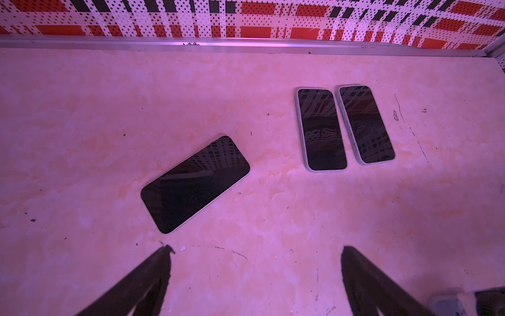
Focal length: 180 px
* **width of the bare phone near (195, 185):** 0.069 meters
